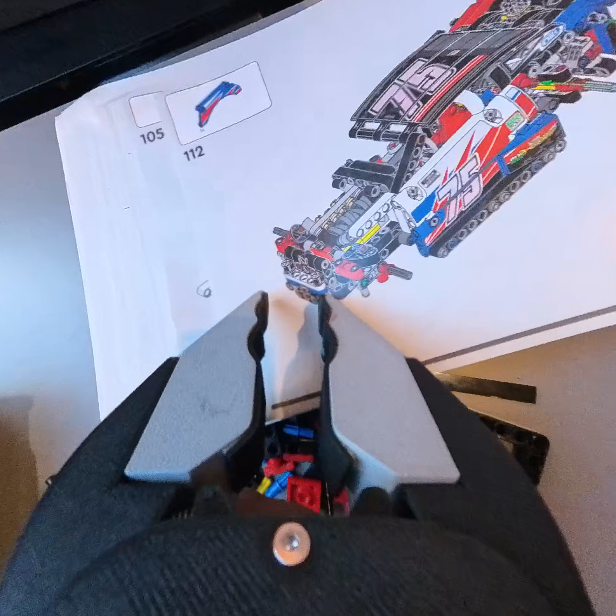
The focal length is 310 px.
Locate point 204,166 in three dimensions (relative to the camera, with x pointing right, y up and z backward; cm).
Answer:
(-5.7, 7.7, -17.5)

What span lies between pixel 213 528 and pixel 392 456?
0.038m

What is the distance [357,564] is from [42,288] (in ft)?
0.705

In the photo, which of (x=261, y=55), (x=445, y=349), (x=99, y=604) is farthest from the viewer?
(x=261, y=55)

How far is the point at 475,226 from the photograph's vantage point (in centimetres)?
15.4

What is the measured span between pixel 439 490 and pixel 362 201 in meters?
0.136

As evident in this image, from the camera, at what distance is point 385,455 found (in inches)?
2.60

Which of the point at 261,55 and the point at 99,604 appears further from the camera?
the point at 261,55

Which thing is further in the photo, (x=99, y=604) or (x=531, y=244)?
(x=531, y=244)

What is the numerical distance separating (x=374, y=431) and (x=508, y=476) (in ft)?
0.089

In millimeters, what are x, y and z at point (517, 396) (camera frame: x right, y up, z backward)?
(96, -41, -146)

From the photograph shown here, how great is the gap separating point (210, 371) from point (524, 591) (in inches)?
3.01

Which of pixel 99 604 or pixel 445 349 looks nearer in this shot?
pixel 99 604

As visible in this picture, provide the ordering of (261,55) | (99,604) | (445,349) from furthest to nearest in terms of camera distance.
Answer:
(261,55), (445,349), (99,604)

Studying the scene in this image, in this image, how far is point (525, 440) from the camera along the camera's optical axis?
13.7 centimetres

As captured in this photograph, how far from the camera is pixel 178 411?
0.074 m

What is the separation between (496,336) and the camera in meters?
0.145

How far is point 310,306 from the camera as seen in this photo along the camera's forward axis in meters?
0.156

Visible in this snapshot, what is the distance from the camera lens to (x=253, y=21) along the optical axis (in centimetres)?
20.1

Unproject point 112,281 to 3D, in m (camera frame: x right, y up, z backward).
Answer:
(-0.109, 0.014, -0.171)

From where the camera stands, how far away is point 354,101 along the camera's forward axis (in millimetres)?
173

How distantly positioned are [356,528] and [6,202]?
25.8 centimetres

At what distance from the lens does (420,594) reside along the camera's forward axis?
0.141ft
